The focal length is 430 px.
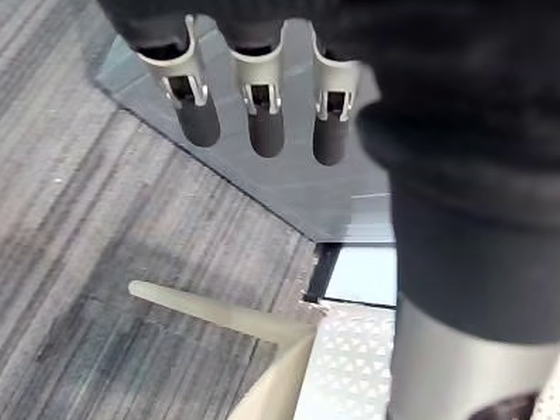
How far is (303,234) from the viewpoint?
87.0 centimetres

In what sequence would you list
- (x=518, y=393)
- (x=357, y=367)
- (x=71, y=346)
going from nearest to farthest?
1. (x=518, y=393)
2. (x=357, y=367)
3. (x=71, y=346)

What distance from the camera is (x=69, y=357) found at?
1.933ft

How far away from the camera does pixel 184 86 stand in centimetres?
13.5

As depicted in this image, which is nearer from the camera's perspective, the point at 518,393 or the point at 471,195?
the point at 471,195

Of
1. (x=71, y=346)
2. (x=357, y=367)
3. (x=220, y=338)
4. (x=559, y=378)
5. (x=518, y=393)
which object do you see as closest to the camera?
(x=518, y=393)

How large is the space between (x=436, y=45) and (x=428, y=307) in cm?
3.9

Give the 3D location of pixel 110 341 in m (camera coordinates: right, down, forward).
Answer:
(-0.239, 0.188, 0.621)

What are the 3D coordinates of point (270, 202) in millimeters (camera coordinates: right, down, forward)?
(-17, -14, 772)

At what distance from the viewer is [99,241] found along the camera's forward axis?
62.1 cm

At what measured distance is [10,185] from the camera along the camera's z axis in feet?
1.852

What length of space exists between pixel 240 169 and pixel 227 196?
0.084 meters

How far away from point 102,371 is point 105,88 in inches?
15.47

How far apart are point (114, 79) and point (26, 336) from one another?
0.346 metres

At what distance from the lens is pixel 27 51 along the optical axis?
1.925ft

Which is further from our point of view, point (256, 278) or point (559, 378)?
point (256, 278)

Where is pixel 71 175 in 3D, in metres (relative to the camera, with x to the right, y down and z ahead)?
(-0.279, -0.045, 0.607)

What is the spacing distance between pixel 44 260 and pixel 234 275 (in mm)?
289

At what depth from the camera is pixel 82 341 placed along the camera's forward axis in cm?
59.9

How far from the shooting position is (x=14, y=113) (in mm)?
573

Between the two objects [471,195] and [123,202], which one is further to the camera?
[123,202]

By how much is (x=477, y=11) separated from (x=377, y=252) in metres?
0.784

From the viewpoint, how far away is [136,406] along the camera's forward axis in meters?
0.636
